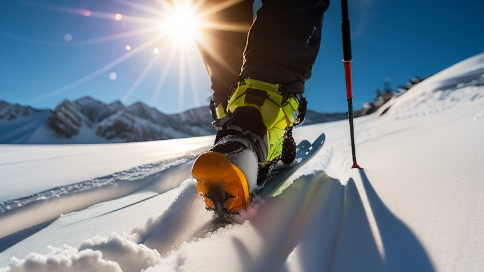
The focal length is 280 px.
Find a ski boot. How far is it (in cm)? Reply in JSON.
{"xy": [248, 143], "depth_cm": 58.3}
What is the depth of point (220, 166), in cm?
50.1
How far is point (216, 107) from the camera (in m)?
1.000
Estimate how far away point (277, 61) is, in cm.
67.0
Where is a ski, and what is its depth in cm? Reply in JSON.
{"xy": [290, 168], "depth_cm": 95.0}
